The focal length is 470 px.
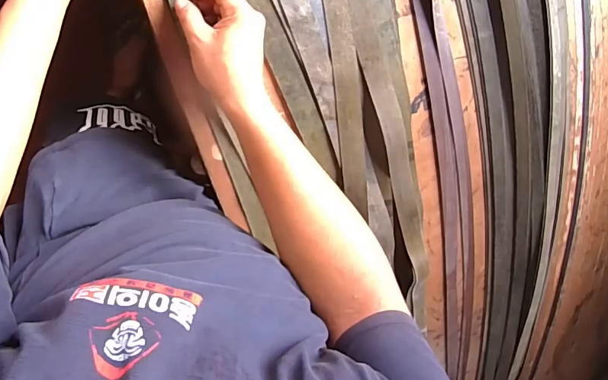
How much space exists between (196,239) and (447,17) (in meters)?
0.416

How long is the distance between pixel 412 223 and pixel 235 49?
0.393 metres

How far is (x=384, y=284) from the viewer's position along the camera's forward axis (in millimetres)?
421

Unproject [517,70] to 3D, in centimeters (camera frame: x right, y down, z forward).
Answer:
(31.2, -15.2, 61.0)

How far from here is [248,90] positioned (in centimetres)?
42.0

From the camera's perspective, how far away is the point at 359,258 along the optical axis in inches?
16.44

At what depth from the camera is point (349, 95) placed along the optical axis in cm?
54.5

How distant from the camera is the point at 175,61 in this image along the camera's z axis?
475mm

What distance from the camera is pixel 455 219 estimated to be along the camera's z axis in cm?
75.0

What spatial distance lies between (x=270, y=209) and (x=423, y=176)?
312 mm

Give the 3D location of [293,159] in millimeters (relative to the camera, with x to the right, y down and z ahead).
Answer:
(-10, -27, 425)

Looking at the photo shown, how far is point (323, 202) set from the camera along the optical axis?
0.423 metres

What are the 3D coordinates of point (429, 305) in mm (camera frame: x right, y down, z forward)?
(242, 222, 853)

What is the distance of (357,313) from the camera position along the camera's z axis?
1.368ft

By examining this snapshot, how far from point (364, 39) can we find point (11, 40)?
0.373 metres

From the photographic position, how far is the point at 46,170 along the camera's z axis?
0.488 meters
